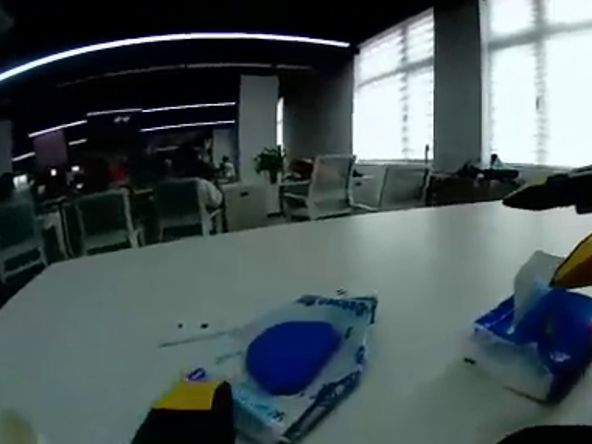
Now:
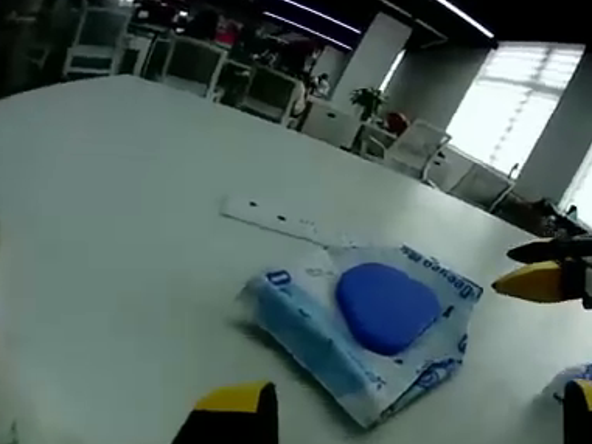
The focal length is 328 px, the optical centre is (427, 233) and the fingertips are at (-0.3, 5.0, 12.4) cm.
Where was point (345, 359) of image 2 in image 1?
[250, 410]
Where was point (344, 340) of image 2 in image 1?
[253, 396]
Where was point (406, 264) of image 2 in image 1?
[303, 312]
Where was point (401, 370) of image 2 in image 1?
[304, 399]
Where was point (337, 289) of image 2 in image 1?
[247, 361]
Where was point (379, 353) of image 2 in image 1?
[288, 394]
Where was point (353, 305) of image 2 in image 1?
[259, 367]
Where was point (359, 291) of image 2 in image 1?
[263, 354]
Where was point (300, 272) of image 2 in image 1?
[212, 363]
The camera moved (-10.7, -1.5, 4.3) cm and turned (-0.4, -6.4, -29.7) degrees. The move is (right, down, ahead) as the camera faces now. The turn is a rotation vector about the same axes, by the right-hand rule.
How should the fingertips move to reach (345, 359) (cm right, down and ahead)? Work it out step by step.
In image 1: (250, 410)
Lens distortion: too large to triangulate
Estimated depth ≈ 15.8 cm
Right of the camera ≈ -4.3 cm
Down from the camera ≈ 6.6 cm
Offset = (right, down, depth) - fingertips = (-4.3, 6.6, 15.8) - (-0.3, 5.0, 12.4) = (-4.0, 1.6, 3.4) cm
Would closing now pinch that exact spot? no
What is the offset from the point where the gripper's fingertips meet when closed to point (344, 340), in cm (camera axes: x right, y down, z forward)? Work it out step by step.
In image 1: (253, 396)
Lens distortion: too large to triangulate
Estimated depth ≈ 17.6 cm
Right of the camera ≈ -4.8 cm
Down from the camera ≈ 6.1 cm
Offset = (right, down, depth) - fingertips = (-4.8, 6.1, 17.6) - (-0.3, 5.0, 12.4) = (-4.5, 1.1, 5.2) cm
Would closing now pinch that exact spot? no
